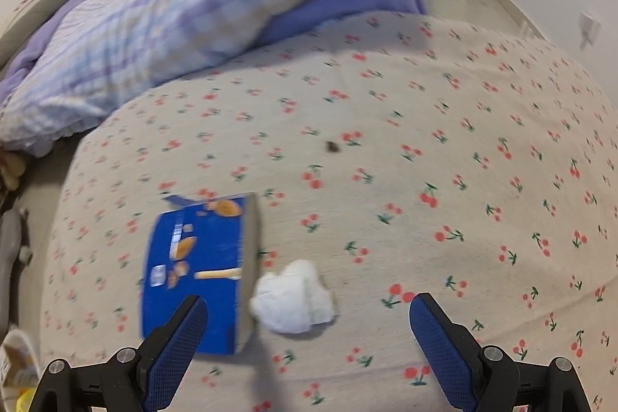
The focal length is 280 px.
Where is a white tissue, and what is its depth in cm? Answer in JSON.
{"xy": [289, 302], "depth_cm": 13.5}
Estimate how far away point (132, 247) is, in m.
0.189
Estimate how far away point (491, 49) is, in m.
0.213
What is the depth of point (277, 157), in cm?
19.6
